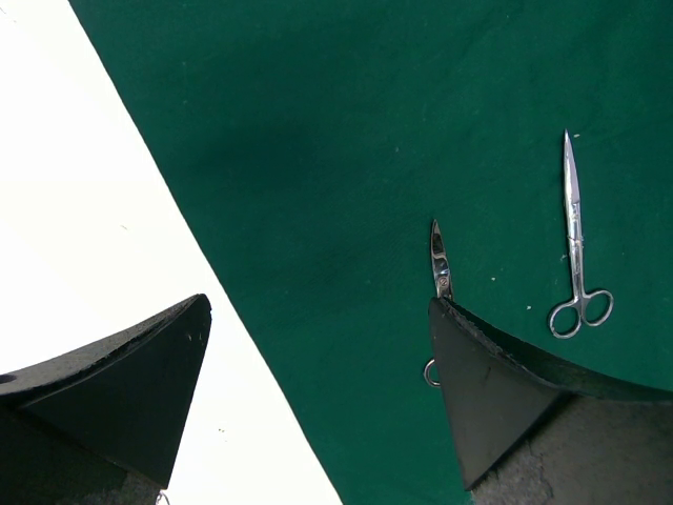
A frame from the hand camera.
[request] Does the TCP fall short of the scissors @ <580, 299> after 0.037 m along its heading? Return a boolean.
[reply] True
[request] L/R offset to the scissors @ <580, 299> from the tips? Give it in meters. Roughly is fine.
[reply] It's 0.19 m right.
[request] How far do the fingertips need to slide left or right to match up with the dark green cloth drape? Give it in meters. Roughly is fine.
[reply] Looks like 0.01 m left.
